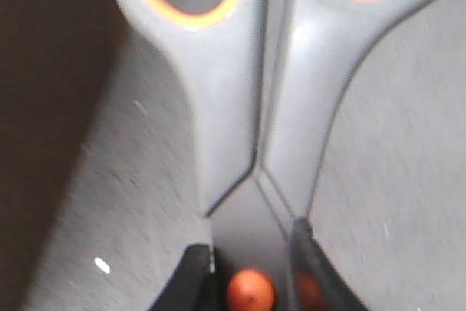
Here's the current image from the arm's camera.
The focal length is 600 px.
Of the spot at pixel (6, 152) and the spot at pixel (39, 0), the spot at pixel (39, 0) is higher.
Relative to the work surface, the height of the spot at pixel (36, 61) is 138 mm.
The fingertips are 293 mm off the work surface.
